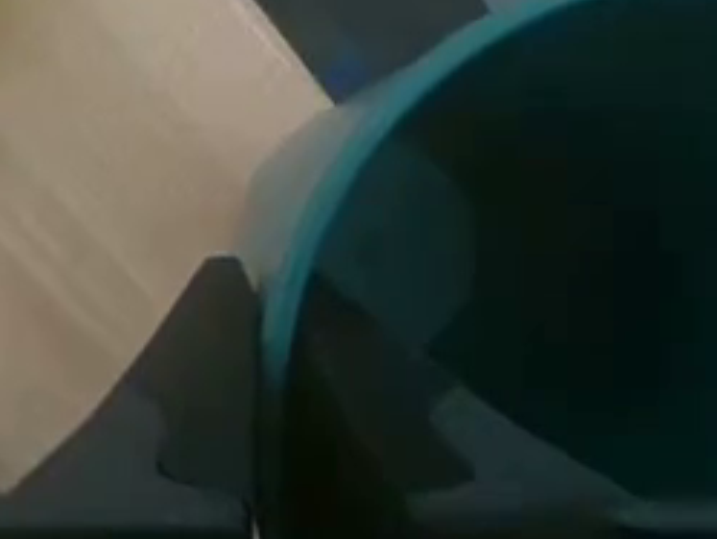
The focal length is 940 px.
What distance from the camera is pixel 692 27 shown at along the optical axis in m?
0.123

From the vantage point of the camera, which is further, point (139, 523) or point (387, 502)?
point (387, 502)

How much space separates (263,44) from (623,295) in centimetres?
11.8

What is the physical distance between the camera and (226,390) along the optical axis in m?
0.074

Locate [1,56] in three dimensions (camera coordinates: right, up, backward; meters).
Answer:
(-0.091, 0.054, -0.225)

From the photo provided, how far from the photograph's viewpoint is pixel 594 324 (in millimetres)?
173

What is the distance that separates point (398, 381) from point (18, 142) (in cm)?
17.8

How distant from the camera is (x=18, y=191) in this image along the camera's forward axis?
228 mm

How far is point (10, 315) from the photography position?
230 mm

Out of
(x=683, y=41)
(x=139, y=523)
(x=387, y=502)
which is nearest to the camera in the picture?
(x=139, y=523)

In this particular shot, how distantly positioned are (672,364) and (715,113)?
4.3cm

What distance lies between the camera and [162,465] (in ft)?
0.202

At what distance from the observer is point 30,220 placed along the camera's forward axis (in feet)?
0.753

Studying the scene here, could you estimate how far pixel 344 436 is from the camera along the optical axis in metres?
0.069

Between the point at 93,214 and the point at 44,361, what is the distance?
40 mm

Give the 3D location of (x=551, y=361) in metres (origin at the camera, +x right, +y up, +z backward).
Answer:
(0.032, -0.015, -0.176)

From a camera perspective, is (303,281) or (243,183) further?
(243,183)

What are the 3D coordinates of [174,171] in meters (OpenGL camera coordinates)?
(-0.048, 0.025, -0.239)

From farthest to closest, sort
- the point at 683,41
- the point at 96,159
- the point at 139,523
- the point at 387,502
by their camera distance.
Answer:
the point at 96,159
the point at 683,41
the point at 387,502
the point at 139,523

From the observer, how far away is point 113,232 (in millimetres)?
236

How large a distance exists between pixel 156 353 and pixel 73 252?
0.537ft

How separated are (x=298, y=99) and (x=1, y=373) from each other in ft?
0.345

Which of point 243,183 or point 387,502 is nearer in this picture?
point 387,502
